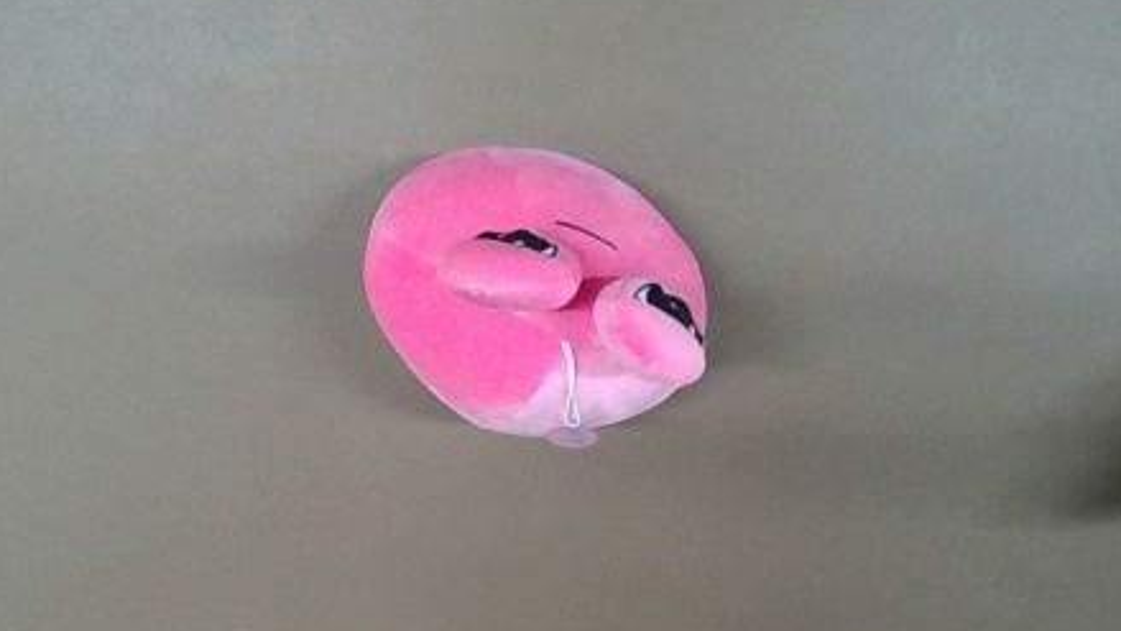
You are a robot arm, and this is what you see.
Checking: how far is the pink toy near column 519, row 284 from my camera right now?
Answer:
around 418 millimetres
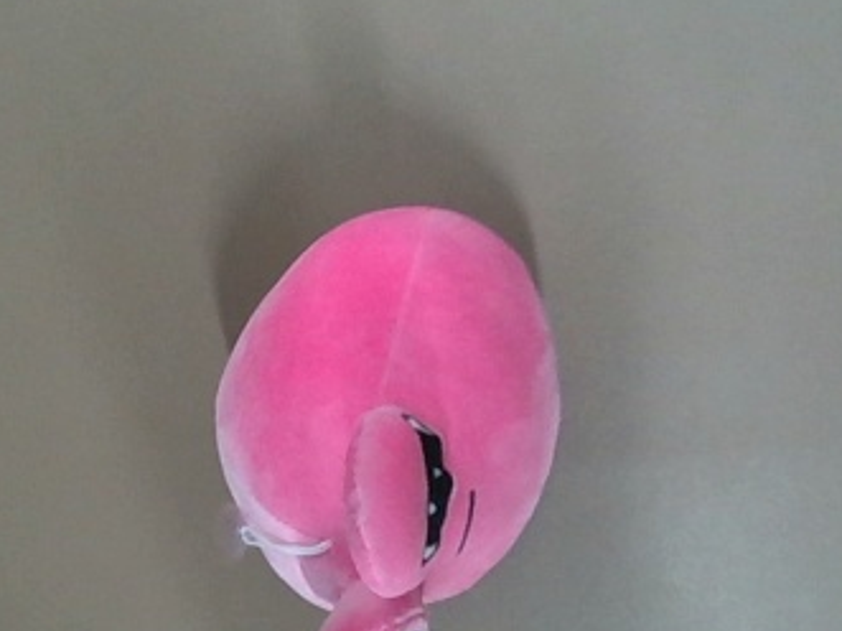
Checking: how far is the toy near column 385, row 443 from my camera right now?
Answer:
around 334 millimetres
